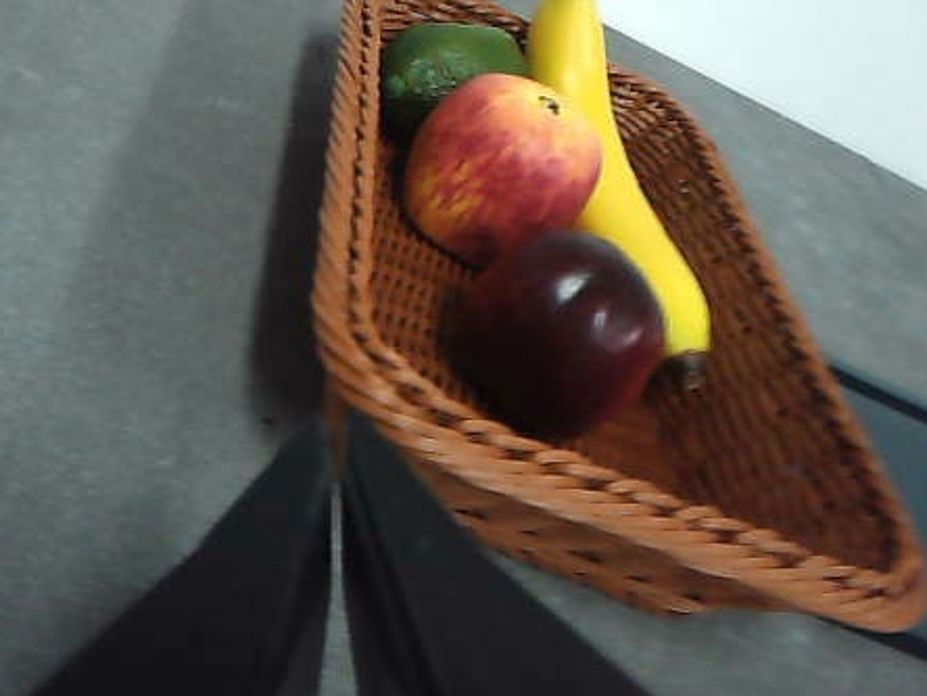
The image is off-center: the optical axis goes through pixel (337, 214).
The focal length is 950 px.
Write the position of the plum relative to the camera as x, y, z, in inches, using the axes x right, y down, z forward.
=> (2.7, 1.4, 11.2)
